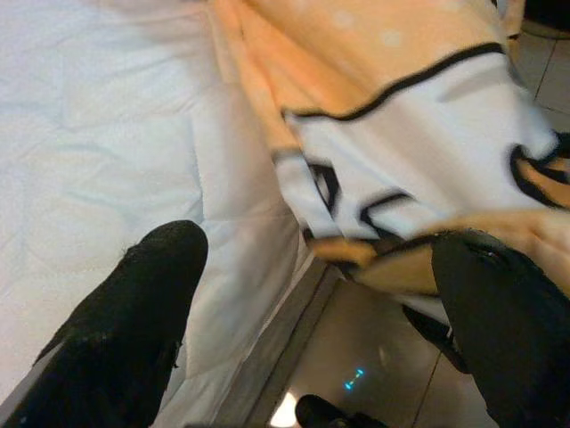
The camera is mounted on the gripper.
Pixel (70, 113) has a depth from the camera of 10 inches.
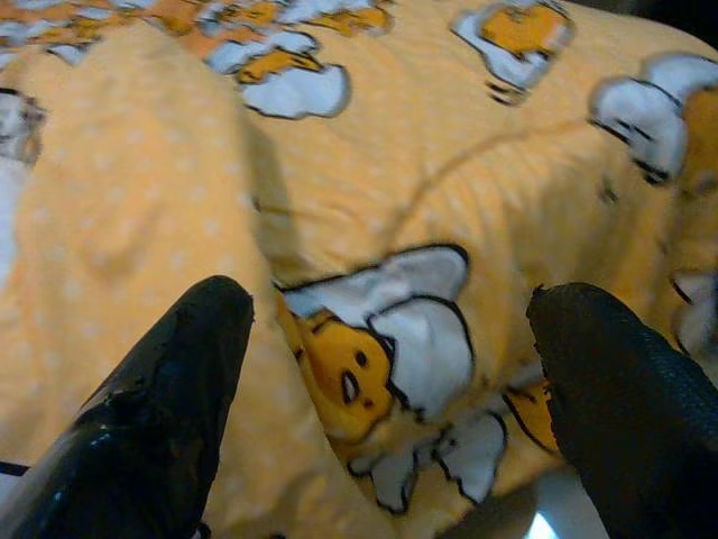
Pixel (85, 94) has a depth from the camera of 12 inches.
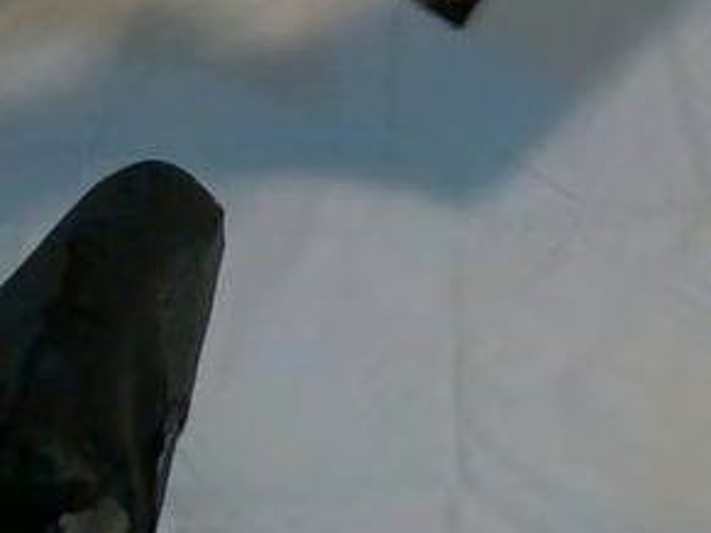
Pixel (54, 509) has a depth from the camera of 3 inches.
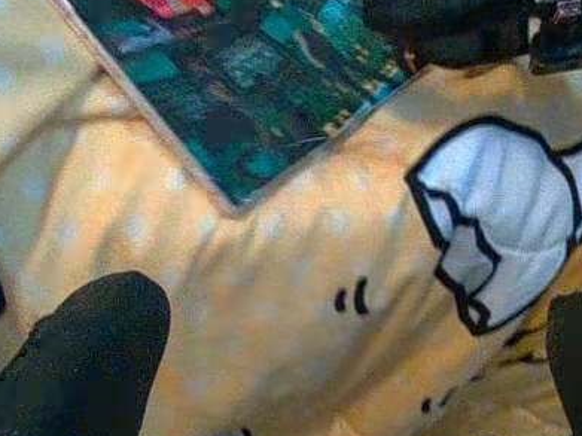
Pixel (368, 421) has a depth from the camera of 15 inches.
